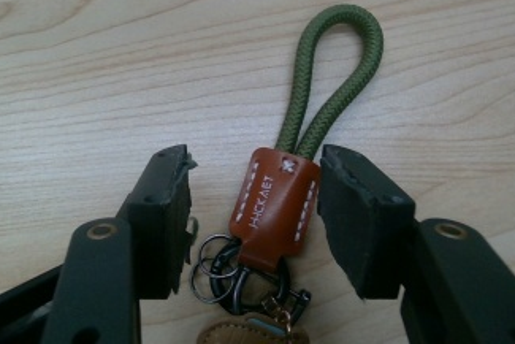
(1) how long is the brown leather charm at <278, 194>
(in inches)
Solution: 1.5 in.
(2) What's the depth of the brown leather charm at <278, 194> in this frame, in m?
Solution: 0.114 m.
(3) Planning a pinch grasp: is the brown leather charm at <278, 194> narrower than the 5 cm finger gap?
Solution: Yes.
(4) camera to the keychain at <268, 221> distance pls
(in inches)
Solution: 4.4 in.
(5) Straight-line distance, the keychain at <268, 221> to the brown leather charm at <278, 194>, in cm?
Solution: 0.9 cm.
